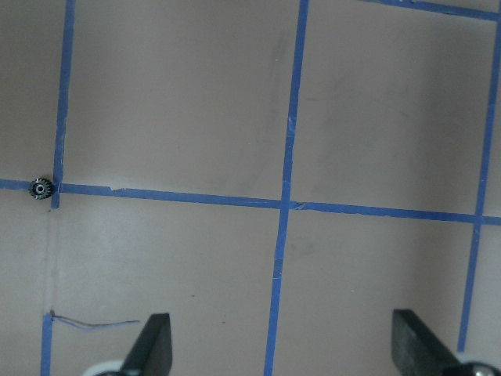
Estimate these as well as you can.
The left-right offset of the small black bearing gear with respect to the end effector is 9.2in left.
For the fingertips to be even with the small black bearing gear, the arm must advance 8.9in.
